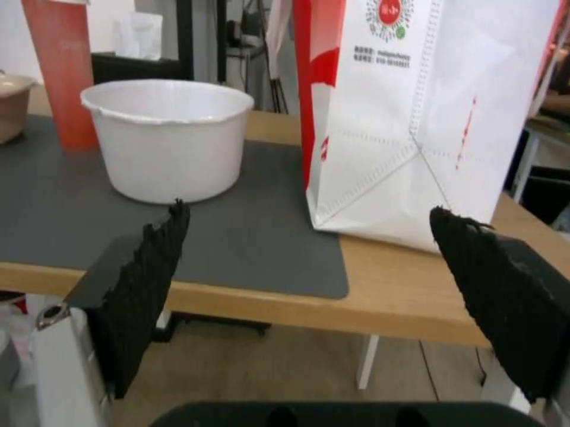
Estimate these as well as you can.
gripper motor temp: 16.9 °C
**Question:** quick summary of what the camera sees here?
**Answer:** Two dark gripper fingers face a wooden table with a grey mat, a white bowl, a reddish-orange cup and a red and white bag on it.

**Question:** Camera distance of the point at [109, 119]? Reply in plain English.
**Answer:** It's roughly 33.6 centimeters from the lens.

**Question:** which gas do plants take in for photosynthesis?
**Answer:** Carbon dioxide

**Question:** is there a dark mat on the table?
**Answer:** Yes, a dark grey mat covers part of the tabletop.

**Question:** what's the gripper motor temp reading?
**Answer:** The gripper motor temperature is 16.9 °C.

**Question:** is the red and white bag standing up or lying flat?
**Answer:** The bag is standing upright on the table.

